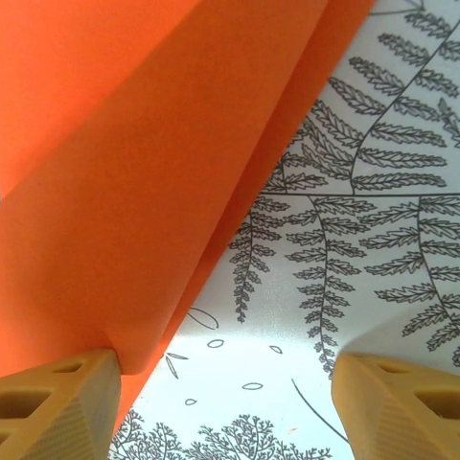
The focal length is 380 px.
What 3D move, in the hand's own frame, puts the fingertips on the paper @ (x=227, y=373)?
0.1cm left / 0.7cm down / 0.5cm forward.
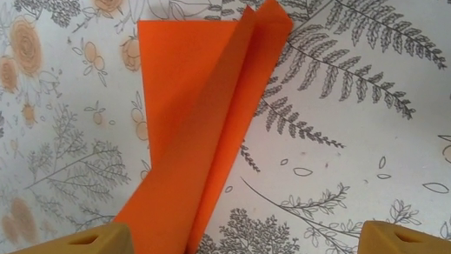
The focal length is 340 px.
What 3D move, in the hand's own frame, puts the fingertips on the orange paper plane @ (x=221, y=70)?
0.9cm left / 3.0cm up / 5.5cm forward.
